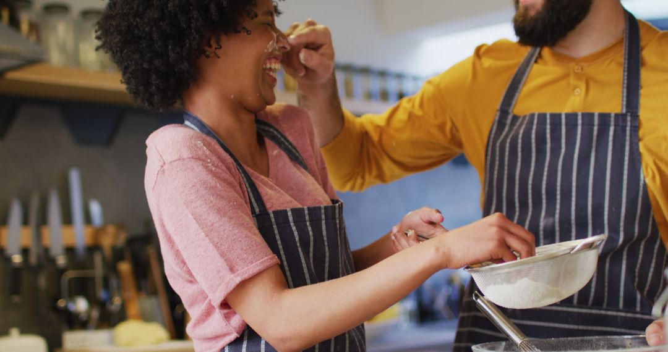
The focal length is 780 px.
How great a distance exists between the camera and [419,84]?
376cm

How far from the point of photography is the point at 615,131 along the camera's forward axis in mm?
1411

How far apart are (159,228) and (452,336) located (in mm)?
2451

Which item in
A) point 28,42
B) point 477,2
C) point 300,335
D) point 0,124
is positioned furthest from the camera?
point 477,2

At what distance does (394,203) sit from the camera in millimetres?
3812

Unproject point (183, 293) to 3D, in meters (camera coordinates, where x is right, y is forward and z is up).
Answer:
(-0.20, 1.04, -0.16)

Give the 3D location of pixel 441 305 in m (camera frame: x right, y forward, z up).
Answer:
(0.52, 3.81, -0.64)

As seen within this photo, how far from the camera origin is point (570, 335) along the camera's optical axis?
139 cm

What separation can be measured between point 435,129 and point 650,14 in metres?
2.27

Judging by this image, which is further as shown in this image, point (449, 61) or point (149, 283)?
point (449, 61)

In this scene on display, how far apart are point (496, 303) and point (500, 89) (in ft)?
2.28

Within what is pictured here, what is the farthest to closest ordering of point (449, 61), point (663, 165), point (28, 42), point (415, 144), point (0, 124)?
point (449, 61)
point (0, 124)
point (28, 42)
point (415, 144)
point (663, 165)

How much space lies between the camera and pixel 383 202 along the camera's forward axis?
12.3 ft

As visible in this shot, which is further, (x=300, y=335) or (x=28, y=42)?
(x=28, y=42)

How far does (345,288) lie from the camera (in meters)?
0.94

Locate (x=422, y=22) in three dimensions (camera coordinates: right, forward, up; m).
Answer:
(0.40, 3.55, 0.70)

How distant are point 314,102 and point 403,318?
7.59 ft

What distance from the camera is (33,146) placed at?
2.69m

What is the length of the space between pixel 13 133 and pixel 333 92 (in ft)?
5.06

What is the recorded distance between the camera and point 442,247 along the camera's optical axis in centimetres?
93

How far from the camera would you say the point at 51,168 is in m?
2.72

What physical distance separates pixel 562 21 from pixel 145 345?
155cm

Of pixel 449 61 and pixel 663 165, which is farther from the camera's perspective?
pixel 449 61
